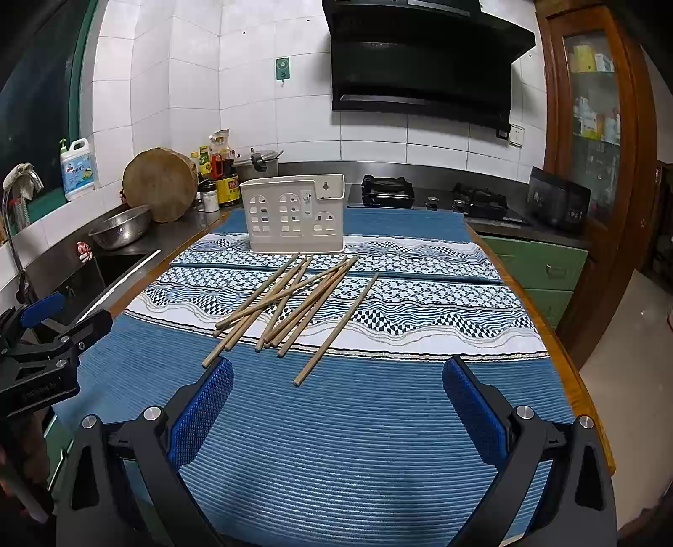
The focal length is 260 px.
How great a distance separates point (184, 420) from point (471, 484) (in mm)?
220

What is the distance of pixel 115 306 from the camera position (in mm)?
372

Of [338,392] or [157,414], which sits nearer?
[157,414]

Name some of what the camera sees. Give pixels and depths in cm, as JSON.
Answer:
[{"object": "steel bowl", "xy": [120, 227], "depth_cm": 62.0}]

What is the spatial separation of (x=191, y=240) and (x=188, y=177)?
296 mm

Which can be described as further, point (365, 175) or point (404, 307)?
point (365, 175)

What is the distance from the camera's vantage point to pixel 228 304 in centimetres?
37.2

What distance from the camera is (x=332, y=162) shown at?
1.189m

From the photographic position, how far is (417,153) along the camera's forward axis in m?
1.130

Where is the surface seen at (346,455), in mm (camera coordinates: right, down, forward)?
(9, 144, 187)

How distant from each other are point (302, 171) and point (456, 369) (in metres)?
1.308

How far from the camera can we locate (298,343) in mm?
303

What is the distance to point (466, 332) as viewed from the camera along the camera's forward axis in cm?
30.6

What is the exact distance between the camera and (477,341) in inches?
11.39

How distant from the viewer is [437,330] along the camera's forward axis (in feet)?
1.021

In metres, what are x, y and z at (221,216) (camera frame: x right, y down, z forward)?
(-0.405, -0.248, 0.835)

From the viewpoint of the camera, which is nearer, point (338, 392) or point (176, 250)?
point (338, 392)

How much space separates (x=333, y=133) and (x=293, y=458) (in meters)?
1.305
